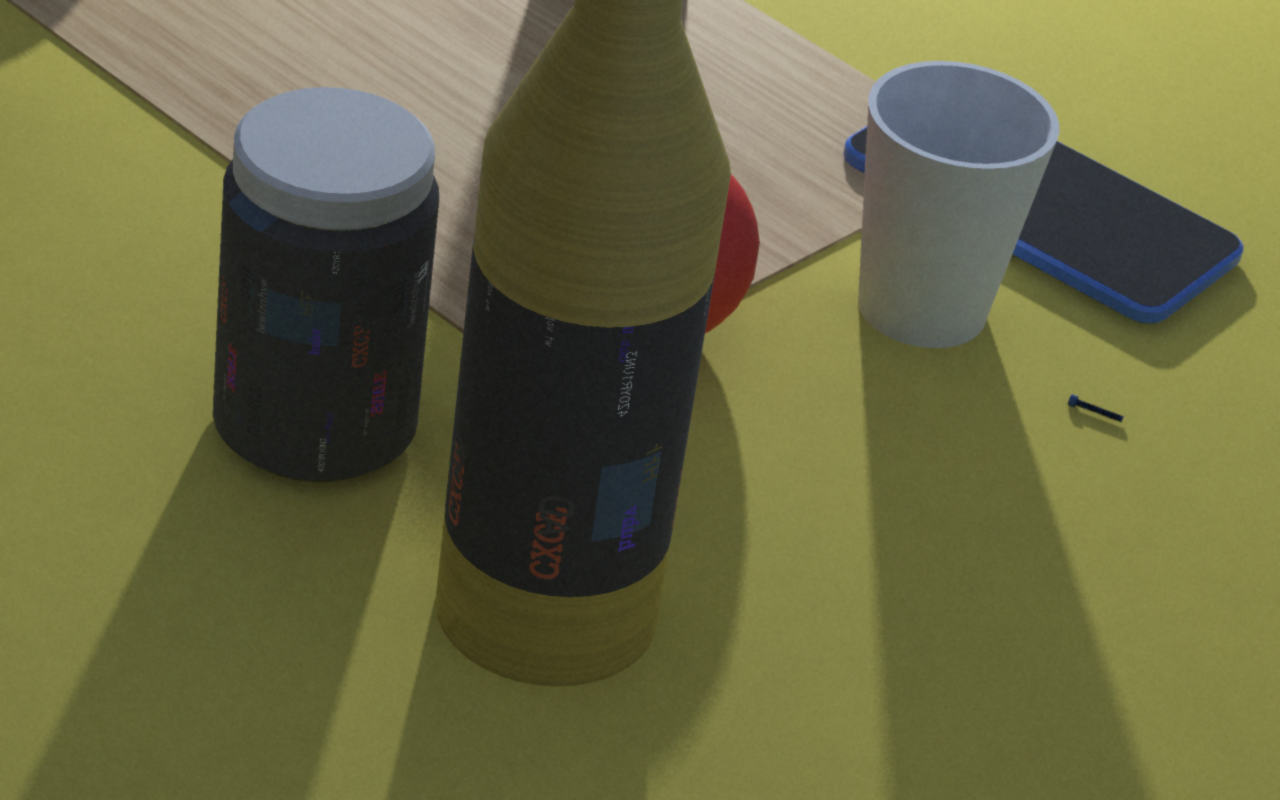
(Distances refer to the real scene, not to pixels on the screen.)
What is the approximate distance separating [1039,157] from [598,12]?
298 millimetres

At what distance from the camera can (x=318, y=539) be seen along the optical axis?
1.101 m

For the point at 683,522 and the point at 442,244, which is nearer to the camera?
the point at 683,522

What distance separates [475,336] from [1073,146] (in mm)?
441

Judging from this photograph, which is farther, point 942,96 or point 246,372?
point 942,96

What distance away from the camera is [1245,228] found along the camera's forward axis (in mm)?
1322

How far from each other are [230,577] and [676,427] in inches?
6.83

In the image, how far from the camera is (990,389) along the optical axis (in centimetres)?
121.4

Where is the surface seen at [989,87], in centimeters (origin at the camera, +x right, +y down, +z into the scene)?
(13.4, -12.0, 122.2)

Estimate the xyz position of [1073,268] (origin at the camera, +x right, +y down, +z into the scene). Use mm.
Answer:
(172, -52, 1266)

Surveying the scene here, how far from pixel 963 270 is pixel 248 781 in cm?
35.7

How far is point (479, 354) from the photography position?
0.995 meters

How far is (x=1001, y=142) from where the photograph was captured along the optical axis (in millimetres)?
1228

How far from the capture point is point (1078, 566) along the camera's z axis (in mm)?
1138

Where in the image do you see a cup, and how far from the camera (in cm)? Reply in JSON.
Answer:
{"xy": [943, 205], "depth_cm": 118.0}

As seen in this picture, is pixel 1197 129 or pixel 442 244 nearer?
pixel 442 244

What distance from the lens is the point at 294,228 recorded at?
1056 mm

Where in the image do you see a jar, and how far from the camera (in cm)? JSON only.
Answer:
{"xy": [324, 283], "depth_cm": 106.3}

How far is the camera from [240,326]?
1.089m
